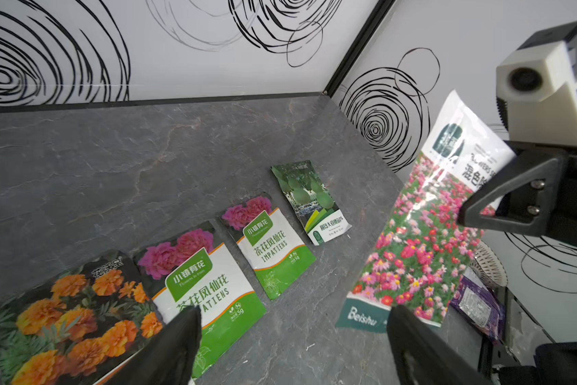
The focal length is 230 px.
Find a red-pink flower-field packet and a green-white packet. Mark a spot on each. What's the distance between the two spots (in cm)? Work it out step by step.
Red-pink flower-field packet: pixel (422, 253), depth ≈ 17.8 cm
Green-white packet: pixel (315, 206), depth ≈ 46.1 cm
Offset across the image ≈ 5.7 cm
Depth offset = 46.1 - 17.8 = 28.3 cm
Distance = sqrt(offset across the image^2 + depth offset^2) = sqrt(5.7^2 + 28.3^2) = 28.9 cm
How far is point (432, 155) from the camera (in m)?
0.16
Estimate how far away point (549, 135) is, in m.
0.19
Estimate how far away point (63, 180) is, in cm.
28.8
